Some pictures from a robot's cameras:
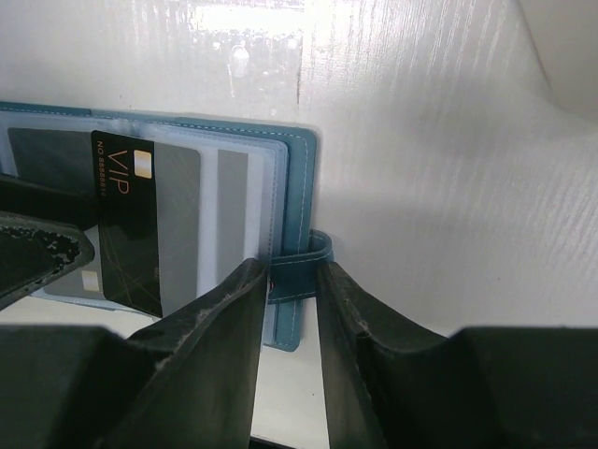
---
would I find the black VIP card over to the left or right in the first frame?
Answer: left
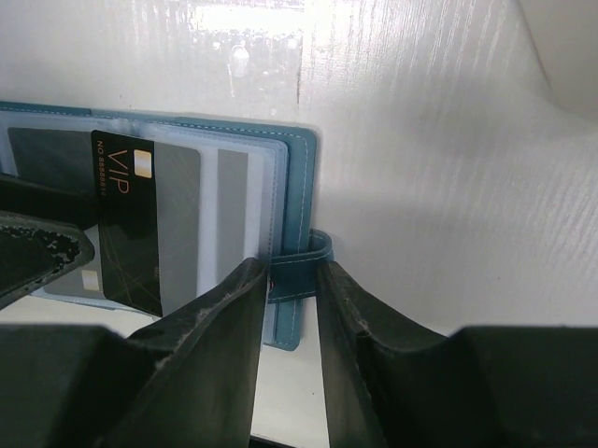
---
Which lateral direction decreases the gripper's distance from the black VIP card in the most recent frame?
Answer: left
